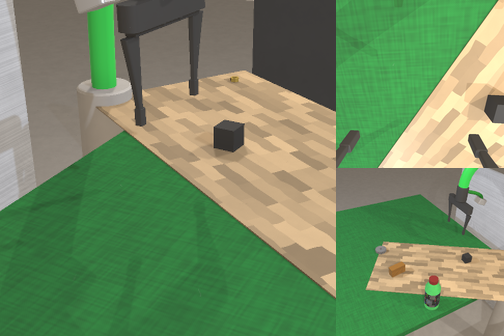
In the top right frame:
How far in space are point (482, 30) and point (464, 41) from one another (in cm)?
2.5

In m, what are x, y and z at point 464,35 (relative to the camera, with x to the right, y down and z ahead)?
(0.061, -0.065, 0.184)

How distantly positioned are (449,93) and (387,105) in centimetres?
10.6

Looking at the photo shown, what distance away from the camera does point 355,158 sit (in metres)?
0.28

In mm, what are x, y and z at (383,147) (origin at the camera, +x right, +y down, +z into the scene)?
(-73, 127, 265)

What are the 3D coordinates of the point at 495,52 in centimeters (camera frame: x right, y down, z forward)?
(10.4, -4.3, 19.0)

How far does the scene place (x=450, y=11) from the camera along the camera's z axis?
0.17 metres

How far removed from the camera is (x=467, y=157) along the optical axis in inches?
10.42

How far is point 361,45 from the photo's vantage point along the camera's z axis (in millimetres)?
192

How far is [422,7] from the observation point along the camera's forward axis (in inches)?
6.82

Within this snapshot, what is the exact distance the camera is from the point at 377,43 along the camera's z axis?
0.626 ft

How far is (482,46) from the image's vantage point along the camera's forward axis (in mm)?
187

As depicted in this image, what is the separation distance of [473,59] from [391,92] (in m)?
0.13

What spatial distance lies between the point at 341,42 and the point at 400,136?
0.615 feet

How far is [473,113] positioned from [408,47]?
0.496 ft

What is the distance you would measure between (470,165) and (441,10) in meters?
0.28

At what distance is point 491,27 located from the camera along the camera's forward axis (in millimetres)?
178

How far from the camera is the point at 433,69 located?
203 millimetres
